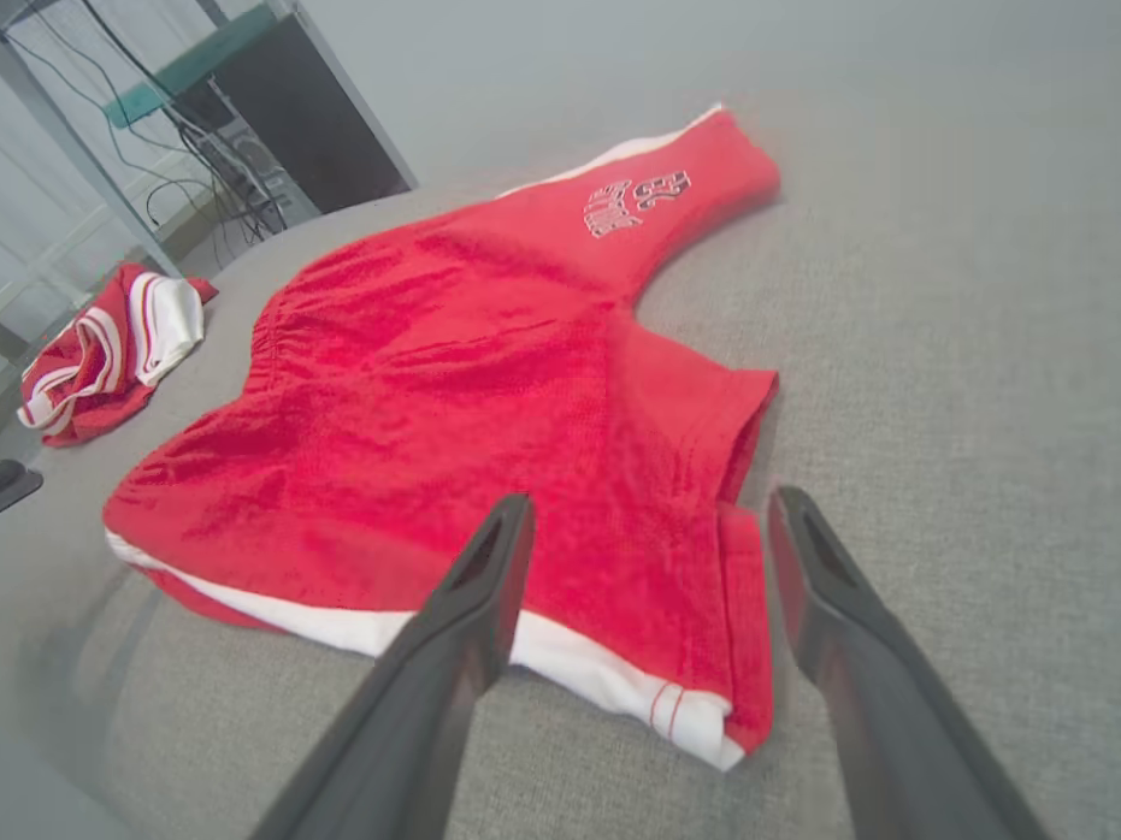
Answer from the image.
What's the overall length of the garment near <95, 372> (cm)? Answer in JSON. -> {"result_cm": 15.4}
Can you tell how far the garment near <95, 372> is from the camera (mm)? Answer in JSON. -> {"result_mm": 443}
